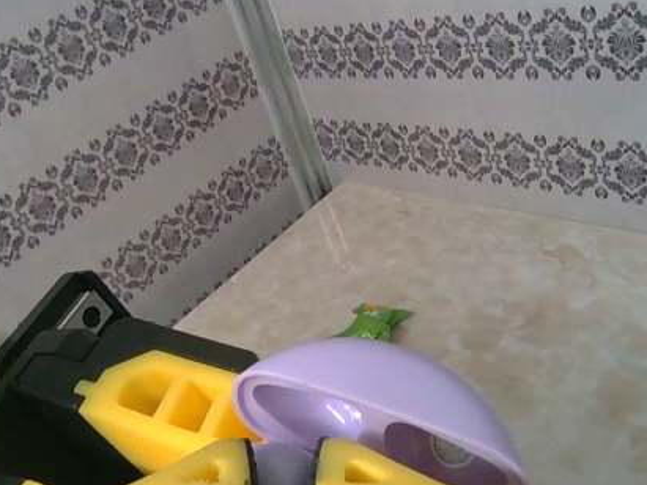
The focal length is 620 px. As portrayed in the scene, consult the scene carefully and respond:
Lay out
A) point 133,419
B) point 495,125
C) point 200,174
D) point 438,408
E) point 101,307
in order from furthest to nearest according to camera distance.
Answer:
point 200,174
point 495,125
point 101,307
point 133,419
point 438,408

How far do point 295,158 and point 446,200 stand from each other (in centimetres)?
24.1

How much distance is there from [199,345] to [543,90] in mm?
581

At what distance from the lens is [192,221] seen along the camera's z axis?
830 mm

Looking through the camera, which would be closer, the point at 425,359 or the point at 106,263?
the point at 425,359

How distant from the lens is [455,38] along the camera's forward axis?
66.3 cm

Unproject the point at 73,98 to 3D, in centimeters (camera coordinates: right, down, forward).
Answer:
(-28.2, -16.2, 67.8)

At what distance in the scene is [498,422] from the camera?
0.094 meters

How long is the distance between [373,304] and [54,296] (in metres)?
0.545

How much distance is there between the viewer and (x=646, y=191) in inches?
24.60

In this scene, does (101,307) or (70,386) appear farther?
(101,307)

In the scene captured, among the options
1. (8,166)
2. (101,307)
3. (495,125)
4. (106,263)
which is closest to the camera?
(101,307)

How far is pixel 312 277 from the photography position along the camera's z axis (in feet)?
2.504

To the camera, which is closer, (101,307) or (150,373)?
(150,373)

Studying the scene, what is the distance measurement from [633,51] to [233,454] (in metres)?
0.580

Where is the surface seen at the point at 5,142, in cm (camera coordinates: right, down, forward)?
(-33.8, -10.6, 63.5)

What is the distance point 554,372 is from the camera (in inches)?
21.49

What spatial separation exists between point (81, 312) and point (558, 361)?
18.98 inches

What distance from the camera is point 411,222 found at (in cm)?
79.6

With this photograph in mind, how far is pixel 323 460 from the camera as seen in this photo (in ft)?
0.274

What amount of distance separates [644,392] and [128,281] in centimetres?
57.5

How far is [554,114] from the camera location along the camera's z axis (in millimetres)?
640

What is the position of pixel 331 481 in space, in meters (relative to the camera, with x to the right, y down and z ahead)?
(0.001, 0.030, 0.077)
